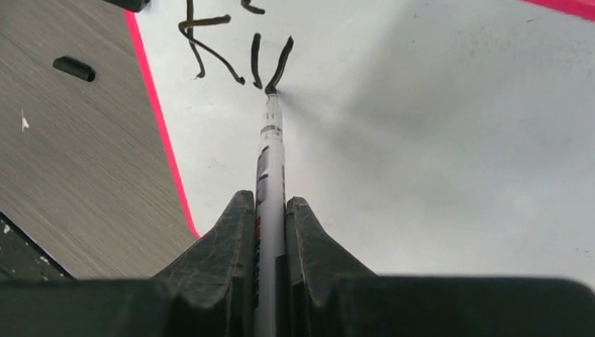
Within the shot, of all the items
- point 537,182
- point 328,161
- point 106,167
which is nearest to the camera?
point 537,182

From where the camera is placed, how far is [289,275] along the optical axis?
9.9 cm

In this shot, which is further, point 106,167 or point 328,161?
point 106,167

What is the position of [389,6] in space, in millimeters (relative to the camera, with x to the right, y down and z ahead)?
(29, -51, 136)

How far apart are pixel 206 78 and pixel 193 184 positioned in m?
0.107

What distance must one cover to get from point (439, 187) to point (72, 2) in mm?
394

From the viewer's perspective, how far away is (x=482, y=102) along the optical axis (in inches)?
5.93

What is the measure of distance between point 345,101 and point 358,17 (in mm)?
41

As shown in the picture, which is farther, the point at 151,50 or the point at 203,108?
the point at 203,108

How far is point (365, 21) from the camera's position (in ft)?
0.473

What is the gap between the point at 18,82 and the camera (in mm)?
435

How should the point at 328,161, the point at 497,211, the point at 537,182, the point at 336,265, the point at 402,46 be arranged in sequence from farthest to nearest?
1. the point at 328,161
2. the point at 497,211
3. the point at 537,182
4. the point at 402,46
5. the point at 336,265

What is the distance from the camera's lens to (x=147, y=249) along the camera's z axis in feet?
1.396

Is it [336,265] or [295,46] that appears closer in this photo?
[336,265]

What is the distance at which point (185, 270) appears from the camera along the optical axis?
0.277 feet

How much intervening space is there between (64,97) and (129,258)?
0.174 meters

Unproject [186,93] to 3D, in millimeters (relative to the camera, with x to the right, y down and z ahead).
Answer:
(-55, -37, 214)

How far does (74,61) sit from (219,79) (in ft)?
0.971

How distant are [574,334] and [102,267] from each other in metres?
0.470

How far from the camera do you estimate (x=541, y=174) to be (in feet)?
0.541

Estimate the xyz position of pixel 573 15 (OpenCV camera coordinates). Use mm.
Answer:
(74, -41, 117)

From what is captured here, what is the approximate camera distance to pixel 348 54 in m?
0.158

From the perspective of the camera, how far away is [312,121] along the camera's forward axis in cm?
19.5
